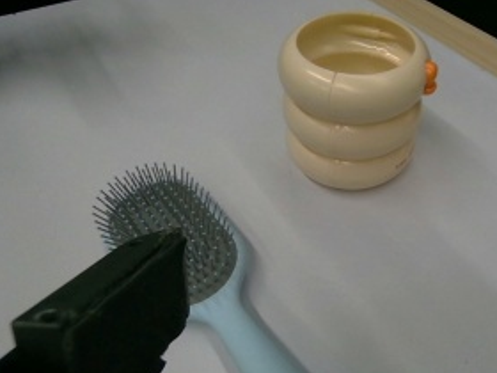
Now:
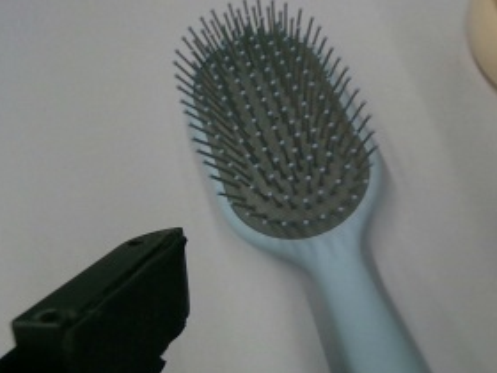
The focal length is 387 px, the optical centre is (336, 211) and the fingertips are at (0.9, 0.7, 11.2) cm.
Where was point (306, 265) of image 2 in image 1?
[203, 319]
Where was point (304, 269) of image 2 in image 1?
[203, 321]
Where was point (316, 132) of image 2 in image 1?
[193, 232]
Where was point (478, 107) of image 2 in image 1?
[308, 196]
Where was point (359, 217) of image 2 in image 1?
[235, 279]
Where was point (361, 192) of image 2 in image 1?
[232, 264]
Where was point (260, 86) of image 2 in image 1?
[153, 214]
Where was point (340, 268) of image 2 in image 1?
[228, 316]
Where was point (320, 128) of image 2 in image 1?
[194, 230]
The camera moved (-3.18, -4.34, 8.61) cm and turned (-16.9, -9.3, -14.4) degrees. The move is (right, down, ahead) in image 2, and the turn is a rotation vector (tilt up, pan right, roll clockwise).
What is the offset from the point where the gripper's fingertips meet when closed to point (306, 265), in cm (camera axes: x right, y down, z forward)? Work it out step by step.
Match in image 1: (203, 319)
Lens distortion: small
With the camera's turn undone = (203, 319) rotated by (16.9, 9.3, 14.4) degrees = (265, 175)
Shift in y = 175 - 265 = -90 px
Pixels from centre = 175 - 211 = -36 px
Depth = (focal length * move down - pixels from centre * move ahead) / shift = (387 * (-4.34) - (-36) * 8.61) / (-90) = (-1679.58 - (-309.96)) / (-90) = -1369.62 / (-90) = 15.2 cm
Right of the camera = (x - centre x) * depth / focal length = (306 - 336) * 15.2 / 387 = -1.2 cm
Down from the camera = (y - centre y) * depth / focal length = (265 - 211) * 15.2 / 387 = 2.1 cm
Offset = (right, down, depth) - fingertips = (-1.2, 2.1, 15.2) - (0.9, 0.7, 11.2) = (-2.1, 1.4, 4.0) cm
Between the fingers? no
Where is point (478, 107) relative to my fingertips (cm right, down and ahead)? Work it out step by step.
Match in image 1: (308, 196)
Lens distortion: small
With the camera's turn undone = (308, 196) rotated by (16.9, 9.3, 14.4) degrees = (391, 79)
Shift in x = 391 - 478 = -87 px
Pixels from centre = 391 - 336 = 55 px
Depth = (focal length * move right - pixels from centre * move ahead) / shift = (387 * (-3.18) - 55 * 8.61) / (-87) = (-1230.66 - 473.55) / (-87) = -1704.21 / (-87) = 19.6 cm
Right of the camera = (x - centre x) * depth / focal length = (478 - 336) * 19.6 / 387 = 7.2 cm
Down from the camera = (y - centre y) * depth / focal length = (107 - 211) * 19.6 / 387 = -5.3 cm
Offset = (right, down, depth) - fingertips = (7.2, -5.3, 19.6) - (0.9, 0.7, 11.2) = (6.3, -6.0, 8.4) cm
Between the fingers? no
